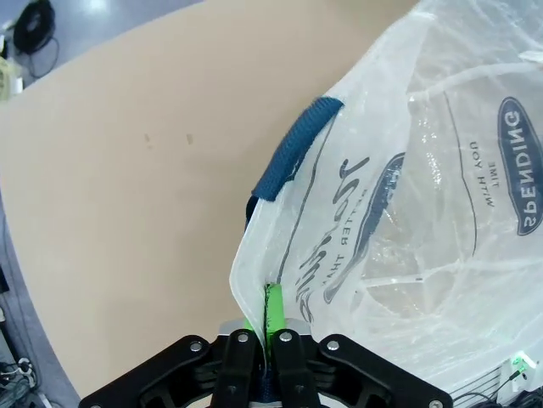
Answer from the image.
Q1. distance camera pixel <160, 285>
Round it.
A1. 38cm

Q2. I need to know which of pixel <46, 42> and pixel <50, 197> is farther from the camera.
A2. Pixel <46, 42>

Q3. what is distance of pixel <247, 60> to the camera
Round it.
A3. 35cm

